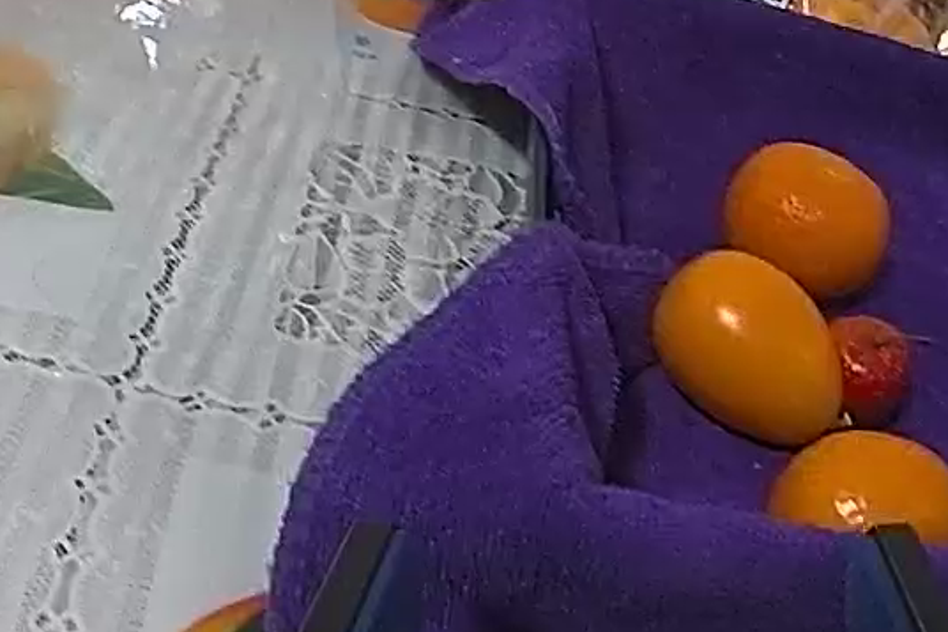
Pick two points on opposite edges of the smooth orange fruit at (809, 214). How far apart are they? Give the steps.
Actual size: about 4.0 cm
Edges: (737, 172), (881, 257)
Apparent size = sqrt((881 - 737)^2 + (257 - 172)^2) = 167 px
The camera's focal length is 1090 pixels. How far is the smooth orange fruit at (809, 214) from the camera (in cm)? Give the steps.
Distance = focal length * actual size / apparent size = 1090 * 4.0 / 167 = 26.1 cm
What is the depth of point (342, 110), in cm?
28.1
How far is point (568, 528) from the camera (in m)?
0.148
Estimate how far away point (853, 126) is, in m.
0.333
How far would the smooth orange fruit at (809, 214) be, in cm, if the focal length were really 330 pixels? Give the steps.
Distance = focal length * actual size / apparent size = 330 * 4.0 / 167 = 7.9 cm
